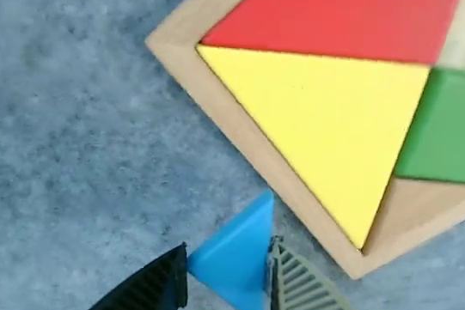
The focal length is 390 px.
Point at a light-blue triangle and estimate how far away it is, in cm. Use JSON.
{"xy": [234, 268], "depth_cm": 12.6}
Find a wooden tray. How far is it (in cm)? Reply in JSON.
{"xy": [255, 142], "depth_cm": 12.5}
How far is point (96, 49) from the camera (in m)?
0.12
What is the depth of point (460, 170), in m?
0.13
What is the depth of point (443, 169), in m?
0.13
